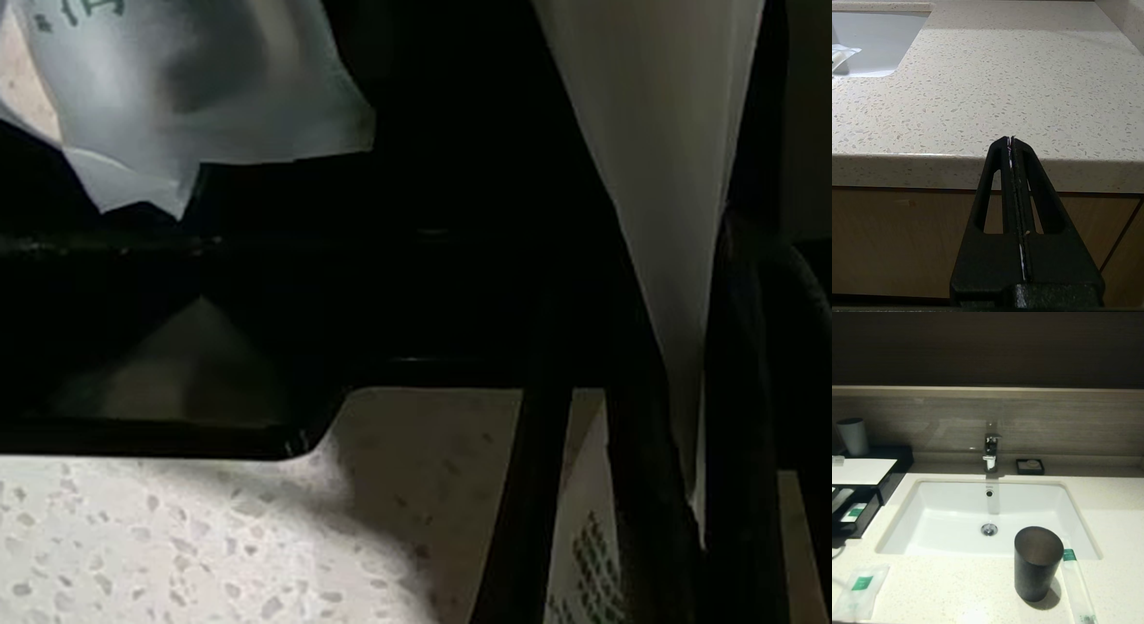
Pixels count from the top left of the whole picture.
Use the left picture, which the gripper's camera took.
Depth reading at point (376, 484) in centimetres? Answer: around 20.6cm
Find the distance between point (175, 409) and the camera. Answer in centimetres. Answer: around 14.7cm
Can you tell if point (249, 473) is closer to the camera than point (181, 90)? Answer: no
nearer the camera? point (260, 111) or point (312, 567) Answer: point (260, 111)
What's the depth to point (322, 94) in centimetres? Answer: around 14.7cm
